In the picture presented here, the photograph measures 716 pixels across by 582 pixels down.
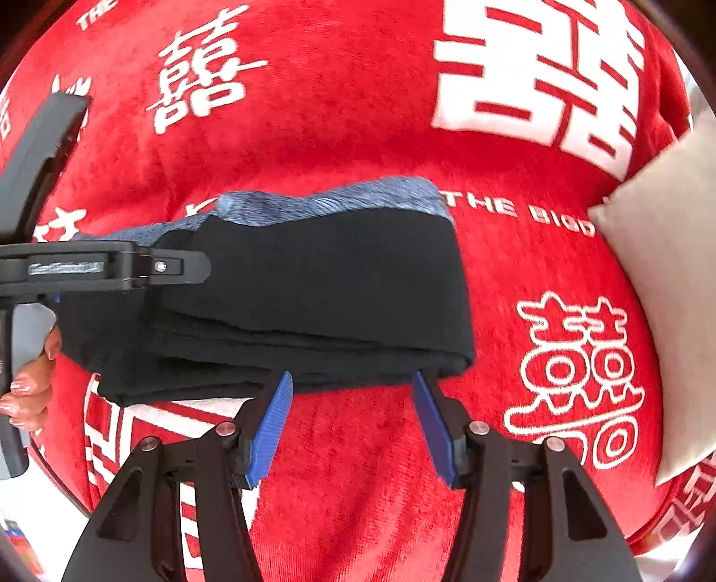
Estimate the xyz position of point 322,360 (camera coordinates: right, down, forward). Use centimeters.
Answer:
(-1.8, 3.5, 17.1)

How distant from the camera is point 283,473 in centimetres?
16.4

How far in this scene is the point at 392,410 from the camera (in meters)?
0.179

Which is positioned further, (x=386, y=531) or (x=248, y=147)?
(x=248, y=147)

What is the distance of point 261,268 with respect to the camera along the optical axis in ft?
0.611

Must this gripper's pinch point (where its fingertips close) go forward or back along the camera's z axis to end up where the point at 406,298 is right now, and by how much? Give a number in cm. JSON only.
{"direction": "forward", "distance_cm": 4.7}

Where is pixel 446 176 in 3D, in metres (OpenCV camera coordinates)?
(0.115, -0.154, 0.291)

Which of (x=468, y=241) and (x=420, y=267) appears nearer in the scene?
(x=420, y=267)

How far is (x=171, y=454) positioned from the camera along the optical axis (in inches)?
2.41

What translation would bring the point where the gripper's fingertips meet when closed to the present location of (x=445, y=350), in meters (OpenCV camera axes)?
(0.059, -0.008, 0.037)

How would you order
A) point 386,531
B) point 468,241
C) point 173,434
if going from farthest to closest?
point 468,241 → point 173,434 → point 386,531

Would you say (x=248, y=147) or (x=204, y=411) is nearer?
(x=204, y=411)

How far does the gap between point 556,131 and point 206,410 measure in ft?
1.568

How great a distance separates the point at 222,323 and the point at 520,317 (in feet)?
0.764

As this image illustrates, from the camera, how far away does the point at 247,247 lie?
0.196m

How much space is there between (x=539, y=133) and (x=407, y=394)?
0.331 metres

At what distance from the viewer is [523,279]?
0.719 feet

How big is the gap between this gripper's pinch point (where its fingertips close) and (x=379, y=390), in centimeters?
6.4

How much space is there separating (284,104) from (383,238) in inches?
7.87

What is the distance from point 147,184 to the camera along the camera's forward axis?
316mm

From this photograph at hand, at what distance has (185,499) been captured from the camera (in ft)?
0.478

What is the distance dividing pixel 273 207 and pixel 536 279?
0.250 meters

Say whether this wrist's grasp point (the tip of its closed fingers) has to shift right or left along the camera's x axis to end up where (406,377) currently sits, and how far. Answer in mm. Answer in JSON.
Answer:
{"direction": "right", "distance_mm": 36}

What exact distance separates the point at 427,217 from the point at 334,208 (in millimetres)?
74

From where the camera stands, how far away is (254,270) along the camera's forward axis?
0.608ft

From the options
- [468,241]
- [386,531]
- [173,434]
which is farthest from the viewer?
[468,241]

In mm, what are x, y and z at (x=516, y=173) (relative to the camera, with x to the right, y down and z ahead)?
(212, -167, 275)
